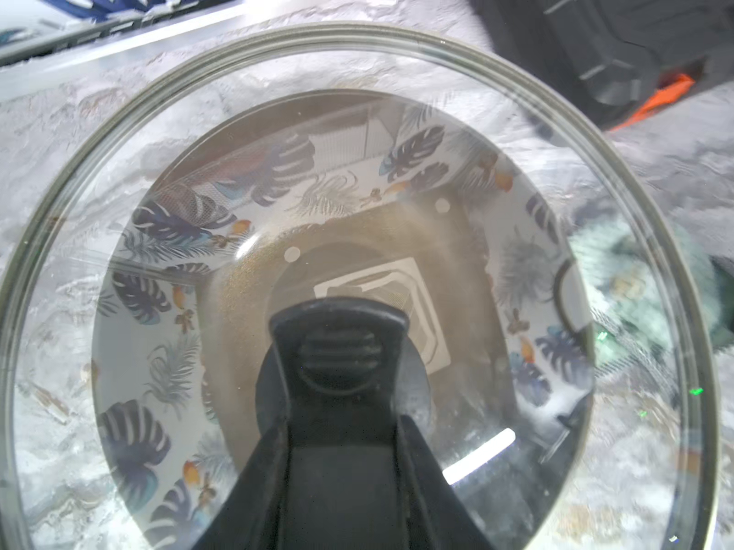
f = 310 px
Input: Is the spot at [49, 21] farther from the camera than the spot at [401, 448]? (Y/N)
Output: Y
Input: Please determine how far apart the spot at [49, 21] and the spot at [676, 108] are. Answer in cm. A rough figure will do.
Output: 67 cm
Input: Which is nearer in depth, the spot at [637, 73] or the spot at [9, 306]?
Output: The spot at [9, 306]
Input: From where this photo was taken, how far away is the spot at [693, 158] in cm? A rough figure will do.
Output: 32 cm
Input: Of the spot at [32, 290] and the spot at [676, 108], which has the smaller depth?
Output: The spot at [32, 290]
Input: How far are the spot at [693, 158] and the spot at [637, 73] from each other in cm? A rough figure will do.
Output: 14 cm
